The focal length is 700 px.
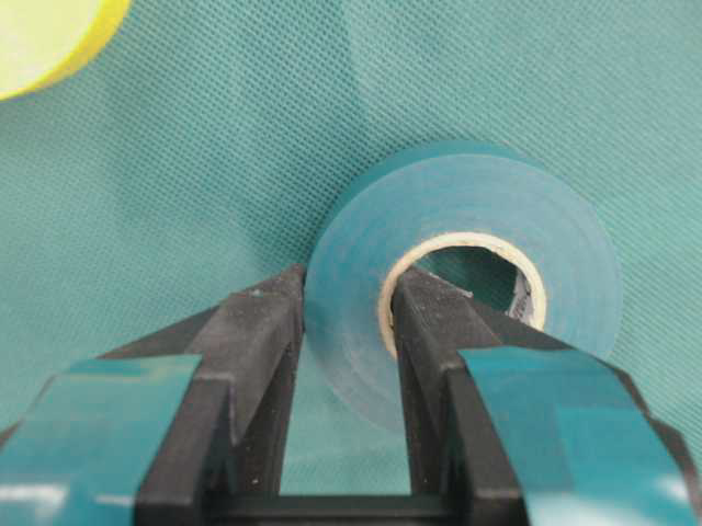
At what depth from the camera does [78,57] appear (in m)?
0.153

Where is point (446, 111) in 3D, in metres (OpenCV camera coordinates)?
(0.025, -0.035, 0.168)

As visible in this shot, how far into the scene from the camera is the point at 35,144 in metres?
0.170

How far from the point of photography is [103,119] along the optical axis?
0.553 feet

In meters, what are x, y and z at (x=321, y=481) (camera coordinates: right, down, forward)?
(-0.006, 0.065, 0.201)

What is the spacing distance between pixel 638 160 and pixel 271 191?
0.299 ft

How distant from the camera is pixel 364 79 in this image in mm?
166

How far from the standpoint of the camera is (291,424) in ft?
0.641

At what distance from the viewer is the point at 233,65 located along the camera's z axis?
0.540 ft

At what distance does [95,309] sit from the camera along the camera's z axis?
0.184m

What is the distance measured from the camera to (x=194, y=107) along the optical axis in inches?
6.60

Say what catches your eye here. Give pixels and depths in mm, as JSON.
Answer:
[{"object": "teal tape roll", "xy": [473, 263], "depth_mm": 175}]

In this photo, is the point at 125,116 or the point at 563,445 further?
the point at 125,116

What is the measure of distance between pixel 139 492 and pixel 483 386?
44 millimetres

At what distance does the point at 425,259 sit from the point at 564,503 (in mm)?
110

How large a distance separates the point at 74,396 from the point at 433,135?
0.112 m

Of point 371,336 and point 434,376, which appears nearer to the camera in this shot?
point 434,376

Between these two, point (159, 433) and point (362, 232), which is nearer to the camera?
point (159, 433)
